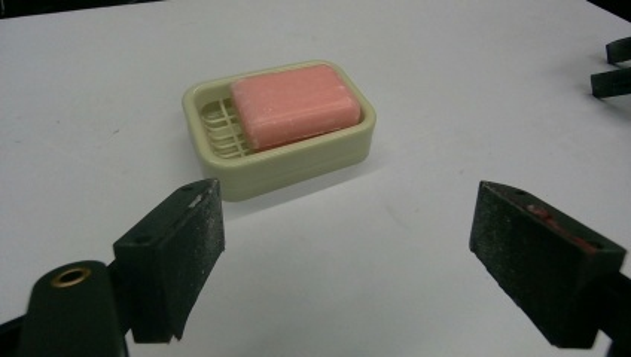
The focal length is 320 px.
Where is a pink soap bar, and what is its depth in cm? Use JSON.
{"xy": [296, 104], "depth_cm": 20.6}
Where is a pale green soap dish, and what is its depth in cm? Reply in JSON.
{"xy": [253, 173], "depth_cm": 19.8}
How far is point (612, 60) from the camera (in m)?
0.353
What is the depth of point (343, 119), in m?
0.213
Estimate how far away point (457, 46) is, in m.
0.353
